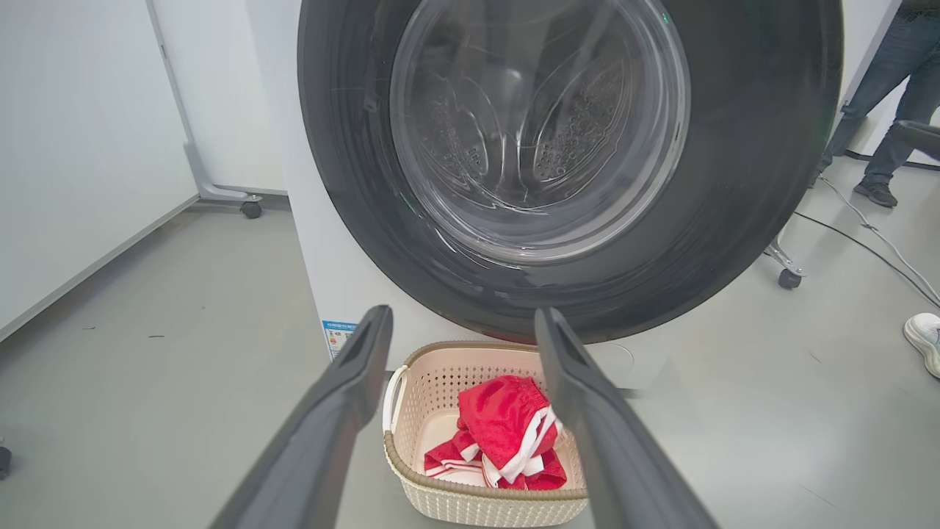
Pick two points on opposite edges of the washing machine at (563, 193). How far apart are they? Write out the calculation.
Real span: about 53.1 cm
Endpoints: (289, 193), (802, 193)
Span in the image = 802 - 289 = 513 px
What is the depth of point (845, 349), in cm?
81.5
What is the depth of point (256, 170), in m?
1.14
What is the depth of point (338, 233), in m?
0.49
